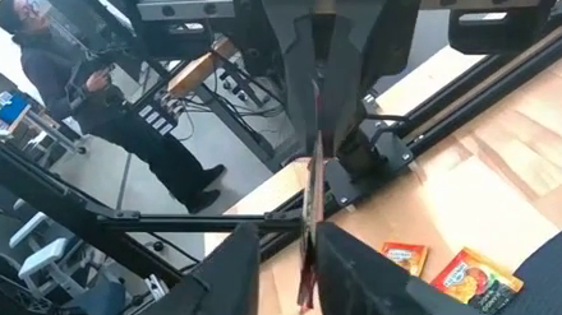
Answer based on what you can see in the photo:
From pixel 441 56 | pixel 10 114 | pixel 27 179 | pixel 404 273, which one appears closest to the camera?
pixel 404 273

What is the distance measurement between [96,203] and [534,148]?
0.583 metres

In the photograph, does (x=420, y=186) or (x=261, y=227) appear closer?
(x=420, y=186)

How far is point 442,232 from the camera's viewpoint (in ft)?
1.653

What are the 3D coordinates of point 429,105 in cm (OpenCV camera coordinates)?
(22.1, -7.8, 63.9)

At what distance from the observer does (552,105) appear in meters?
0.530

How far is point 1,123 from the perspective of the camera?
4300 millimetres

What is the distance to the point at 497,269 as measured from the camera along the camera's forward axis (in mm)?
433

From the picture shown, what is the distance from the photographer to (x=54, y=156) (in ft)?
15.260

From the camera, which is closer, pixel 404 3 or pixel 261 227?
pixel 404 3

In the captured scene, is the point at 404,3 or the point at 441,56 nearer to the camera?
the point at 404,3

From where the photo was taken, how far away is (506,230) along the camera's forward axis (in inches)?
18.01

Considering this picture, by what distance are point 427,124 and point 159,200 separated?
9.138 ft

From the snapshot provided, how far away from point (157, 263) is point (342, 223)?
0.971ft

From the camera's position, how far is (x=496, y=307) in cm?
40.9

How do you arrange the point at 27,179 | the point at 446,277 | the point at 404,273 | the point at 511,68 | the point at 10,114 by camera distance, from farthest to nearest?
1. the point at 10,114
2. the point at 511,68
3. the point at 27,179
4. the point at 446,277
5. the point at 404,273

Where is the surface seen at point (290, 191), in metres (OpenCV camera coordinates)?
(0.015, 0.063, 0.747)

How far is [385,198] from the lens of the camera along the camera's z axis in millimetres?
598

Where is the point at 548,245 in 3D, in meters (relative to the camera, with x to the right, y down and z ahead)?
(0.263, 0.087, 0.420)

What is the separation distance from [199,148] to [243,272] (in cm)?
301.0

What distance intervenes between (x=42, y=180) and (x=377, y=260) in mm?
563

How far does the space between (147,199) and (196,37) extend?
10.739 ft

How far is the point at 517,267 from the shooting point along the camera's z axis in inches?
16.71
